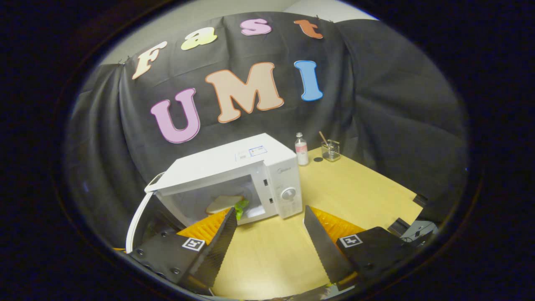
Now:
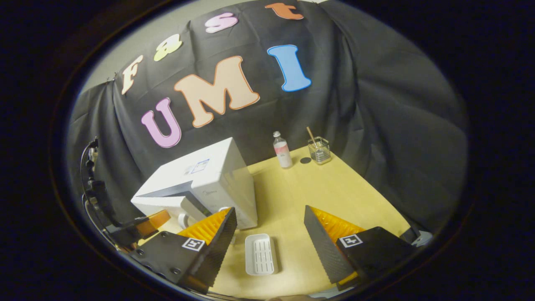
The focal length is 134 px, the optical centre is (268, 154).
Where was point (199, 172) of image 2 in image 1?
[263, 154]
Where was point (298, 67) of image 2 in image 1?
[315, 81]
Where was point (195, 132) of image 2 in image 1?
[215, 128]
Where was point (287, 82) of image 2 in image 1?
[306, 93]
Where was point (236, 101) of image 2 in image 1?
[264, 103]
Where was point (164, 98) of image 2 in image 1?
[188, 88]
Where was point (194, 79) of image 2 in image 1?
[227, 75]
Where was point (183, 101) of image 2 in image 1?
[211, 94]
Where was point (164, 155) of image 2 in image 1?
[171, 151]
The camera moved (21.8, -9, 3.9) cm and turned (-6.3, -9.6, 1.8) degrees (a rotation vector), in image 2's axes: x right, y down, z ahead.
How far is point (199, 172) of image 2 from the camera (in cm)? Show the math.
Match in image 1: (263, 154)
Lens distortion: too large to triangulate
Depth ≈ 30.1 cm
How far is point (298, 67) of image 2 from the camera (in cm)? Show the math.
Match in image 1: (315, 81)
Lens distortion: too large to triangulate
Depth ≈ 49.2 cm
